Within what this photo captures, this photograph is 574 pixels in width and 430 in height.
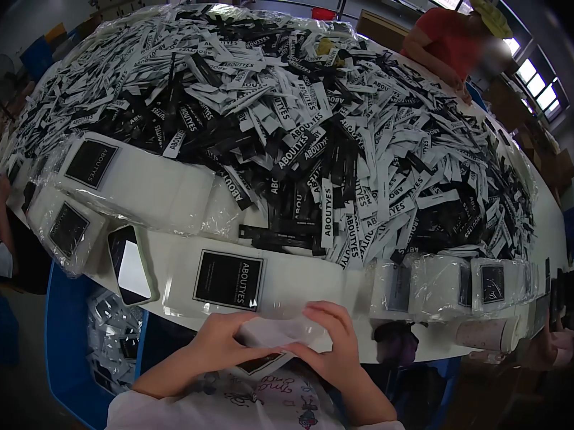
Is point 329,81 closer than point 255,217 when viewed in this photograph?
No

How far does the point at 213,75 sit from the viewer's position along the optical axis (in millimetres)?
379

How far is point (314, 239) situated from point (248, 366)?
24.8cm

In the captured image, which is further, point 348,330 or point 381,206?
point 381,206

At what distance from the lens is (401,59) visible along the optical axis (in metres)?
0.757

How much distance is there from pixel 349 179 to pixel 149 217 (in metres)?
0.362

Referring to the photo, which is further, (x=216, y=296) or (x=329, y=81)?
(x=329, y=81)

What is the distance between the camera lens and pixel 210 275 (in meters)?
0.327

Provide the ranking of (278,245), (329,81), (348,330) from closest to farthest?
1. (348,330)
2. (278,245)
3. (329,81)

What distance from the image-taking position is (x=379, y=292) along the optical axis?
0.361 metres

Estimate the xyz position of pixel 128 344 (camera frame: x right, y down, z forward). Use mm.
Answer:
(-542, 457, 514)

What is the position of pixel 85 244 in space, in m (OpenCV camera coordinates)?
(-0.364, 0.054, 0.272)

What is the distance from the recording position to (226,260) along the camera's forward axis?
1.115 feet

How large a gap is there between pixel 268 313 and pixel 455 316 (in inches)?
14.87

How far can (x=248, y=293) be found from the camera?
32.6 cm

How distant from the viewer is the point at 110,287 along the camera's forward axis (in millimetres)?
305

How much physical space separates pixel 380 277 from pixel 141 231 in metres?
0.459

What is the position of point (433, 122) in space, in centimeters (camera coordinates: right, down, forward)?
(39.7, -24.6, 45.3)

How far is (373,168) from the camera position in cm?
40.0

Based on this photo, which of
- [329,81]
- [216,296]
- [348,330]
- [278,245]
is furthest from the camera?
[329,81]

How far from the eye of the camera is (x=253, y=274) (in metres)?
0.338

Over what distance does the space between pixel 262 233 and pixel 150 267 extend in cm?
22.3

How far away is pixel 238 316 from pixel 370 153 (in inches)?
14.39
